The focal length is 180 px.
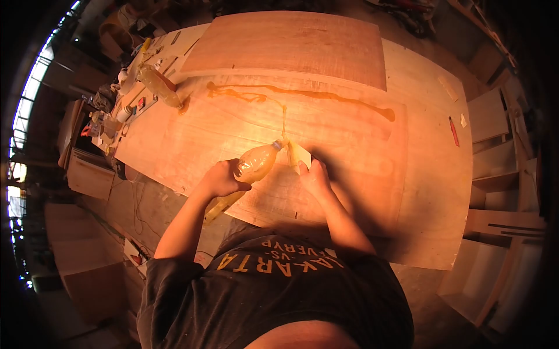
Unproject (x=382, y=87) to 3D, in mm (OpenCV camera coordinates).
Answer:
(508, -428, 678)

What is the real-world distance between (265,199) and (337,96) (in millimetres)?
536

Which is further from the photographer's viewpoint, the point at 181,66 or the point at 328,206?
the point at 181,66

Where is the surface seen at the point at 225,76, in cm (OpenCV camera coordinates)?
(-27.2, -52.4, 80.9)

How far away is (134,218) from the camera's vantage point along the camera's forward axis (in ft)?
6.02

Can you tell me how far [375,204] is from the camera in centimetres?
61.7

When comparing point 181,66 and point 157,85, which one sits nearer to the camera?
point 157,85

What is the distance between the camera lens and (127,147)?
913 millimetres

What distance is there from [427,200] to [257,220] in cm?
77.0

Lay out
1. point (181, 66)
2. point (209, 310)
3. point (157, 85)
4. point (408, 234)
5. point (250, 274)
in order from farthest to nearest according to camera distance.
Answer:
point (181, 66) → point (157, 85) → point (408, 234) → point (250, 274) → point (209, 310)

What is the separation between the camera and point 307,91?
0.72 meters

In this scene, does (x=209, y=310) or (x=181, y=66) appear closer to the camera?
(x=209, y=310)

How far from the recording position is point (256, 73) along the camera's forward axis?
789 mm

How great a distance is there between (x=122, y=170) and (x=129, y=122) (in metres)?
0.93

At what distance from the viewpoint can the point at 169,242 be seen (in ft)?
1.05

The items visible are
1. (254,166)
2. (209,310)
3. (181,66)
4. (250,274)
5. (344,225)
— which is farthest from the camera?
(181,66)

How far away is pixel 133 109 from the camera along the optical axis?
93.6 cm

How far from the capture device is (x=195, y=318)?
0.479 feet

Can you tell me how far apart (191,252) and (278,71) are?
0.83m

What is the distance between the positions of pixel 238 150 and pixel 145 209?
193.3 cm

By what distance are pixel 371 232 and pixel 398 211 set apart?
145 millimetres

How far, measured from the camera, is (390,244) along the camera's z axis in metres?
0.59

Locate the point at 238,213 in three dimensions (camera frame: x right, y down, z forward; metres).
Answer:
(-0.161, 0.154, 0.716)
